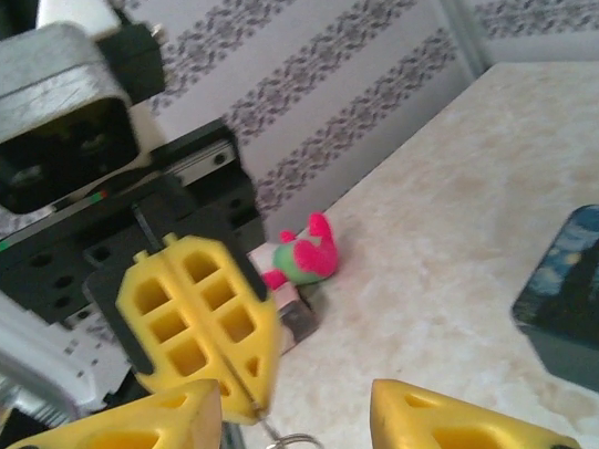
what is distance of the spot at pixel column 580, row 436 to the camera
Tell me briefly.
31.5 cm or so.
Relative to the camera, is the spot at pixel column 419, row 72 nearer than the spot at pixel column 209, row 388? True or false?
False.
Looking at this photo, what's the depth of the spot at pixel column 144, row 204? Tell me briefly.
15.1 cm, roughly.
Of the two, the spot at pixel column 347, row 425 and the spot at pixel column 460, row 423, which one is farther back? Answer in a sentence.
The spot at pixel column 347, row 425 is further.
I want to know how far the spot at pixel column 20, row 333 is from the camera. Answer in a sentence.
The depth is 41.6 cm.
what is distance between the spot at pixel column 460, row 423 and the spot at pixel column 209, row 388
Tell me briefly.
Roughly 4.5 cm.
